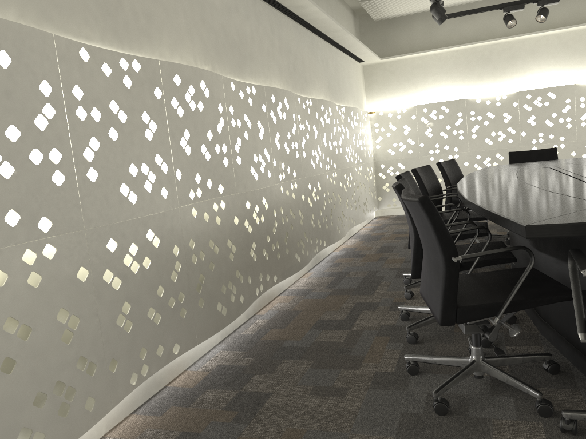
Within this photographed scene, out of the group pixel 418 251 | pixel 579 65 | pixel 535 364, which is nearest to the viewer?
pixel 535 364

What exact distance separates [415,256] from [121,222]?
129cm

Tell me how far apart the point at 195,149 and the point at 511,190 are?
1.54 m

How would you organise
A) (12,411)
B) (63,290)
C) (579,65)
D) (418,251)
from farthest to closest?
(579,65), (418,251), (63,290), (12,411)

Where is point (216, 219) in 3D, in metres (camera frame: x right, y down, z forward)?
(-0.41, 0.00, 2.73)

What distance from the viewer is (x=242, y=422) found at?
1834 millimetres

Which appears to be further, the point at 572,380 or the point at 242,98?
the point at 242,98

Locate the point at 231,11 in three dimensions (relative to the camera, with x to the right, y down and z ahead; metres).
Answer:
(-0.37, -1.26, 3.07)

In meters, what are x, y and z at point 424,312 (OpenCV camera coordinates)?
(0.68, 0.48, 2.62)

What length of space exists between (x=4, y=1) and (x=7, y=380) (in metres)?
1.14

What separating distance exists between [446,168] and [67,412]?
3593mm

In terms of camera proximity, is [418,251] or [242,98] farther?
[242,98]

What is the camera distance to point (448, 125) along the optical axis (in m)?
6.35

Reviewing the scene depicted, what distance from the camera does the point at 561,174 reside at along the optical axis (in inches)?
119

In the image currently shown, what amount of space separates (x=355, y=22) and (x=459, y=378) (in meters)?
5.53

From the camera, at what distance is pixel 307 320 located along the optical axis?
9.44ft

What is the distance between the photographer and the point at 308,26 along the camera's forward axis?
4365 millimetres

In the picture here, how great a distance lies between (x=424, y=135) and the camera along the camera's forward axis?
6.47 meters

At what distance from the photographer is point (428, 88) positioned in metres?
6.50

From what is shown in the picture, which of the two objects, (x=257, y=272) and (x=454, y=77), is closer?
(x=257, y=272)

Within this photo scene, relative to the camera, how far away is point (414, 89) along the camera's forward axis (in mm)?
6553

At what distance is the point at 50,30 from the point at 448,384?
1.84 m

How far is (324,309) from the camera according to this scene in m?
3.05
